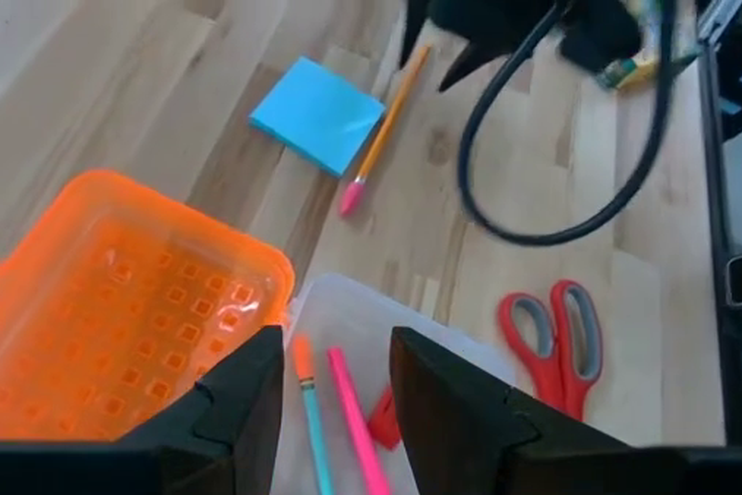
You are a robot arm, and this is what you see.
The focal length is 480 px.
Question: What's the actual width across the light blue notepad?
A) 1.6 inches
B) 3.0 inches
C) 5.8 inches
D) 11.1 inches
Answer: B)

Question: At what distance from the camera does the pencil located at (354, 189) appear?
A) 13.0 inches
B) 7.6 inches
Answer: A)

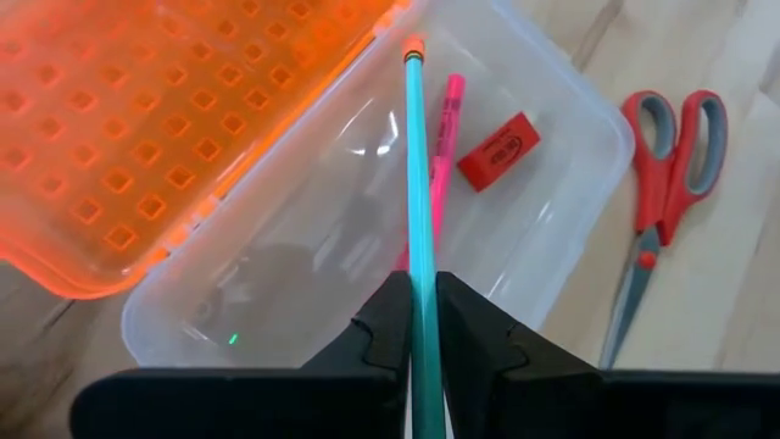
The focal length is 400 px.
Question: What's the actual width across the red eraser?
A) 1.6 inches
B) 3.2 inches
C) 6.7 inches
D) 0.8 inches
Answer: D)

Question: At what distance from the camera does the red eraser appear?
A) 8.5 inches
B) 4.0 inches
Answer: A)

